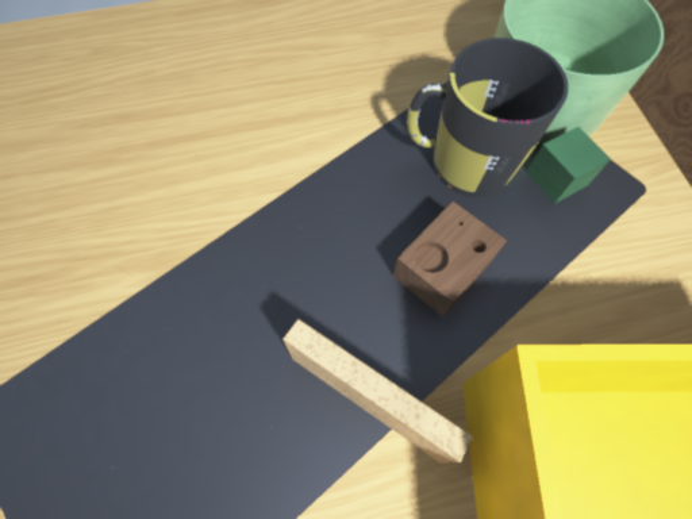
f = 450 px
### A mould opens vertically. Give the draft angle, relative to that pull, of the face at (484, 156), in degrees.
3

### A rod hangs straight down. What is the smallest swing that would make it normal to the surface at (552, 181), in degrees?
90

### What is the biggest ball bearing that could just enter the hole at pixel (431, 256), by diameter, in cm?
2.9

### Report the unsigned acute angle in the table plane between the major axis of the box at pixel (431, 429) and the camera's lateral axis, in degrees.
34

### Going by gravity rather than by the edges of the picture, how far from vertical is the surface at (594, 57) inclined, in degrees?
2

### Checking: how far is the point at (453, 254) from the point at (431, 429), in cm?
14.6

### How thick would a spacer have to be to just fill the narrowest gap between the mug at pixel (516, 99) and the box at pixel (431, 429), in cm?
20.1

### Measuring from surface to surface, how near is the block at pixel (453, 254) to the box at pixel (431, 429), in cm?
8.6

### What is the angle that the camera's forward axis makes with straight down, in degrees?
25

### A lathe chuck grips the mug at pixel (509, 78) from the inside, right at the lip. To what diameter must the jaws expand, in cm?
8.7

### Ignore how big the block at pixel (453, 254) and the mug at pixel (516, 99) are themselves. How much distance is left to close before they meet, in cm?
3.4

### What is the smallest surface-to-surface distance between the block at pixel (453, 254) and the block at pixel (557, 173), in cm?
9.2

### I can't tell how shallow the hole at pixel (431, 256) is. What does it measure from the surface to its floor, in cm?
1.0

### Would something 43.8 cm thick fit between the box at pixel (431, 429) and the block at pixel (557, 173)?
nope

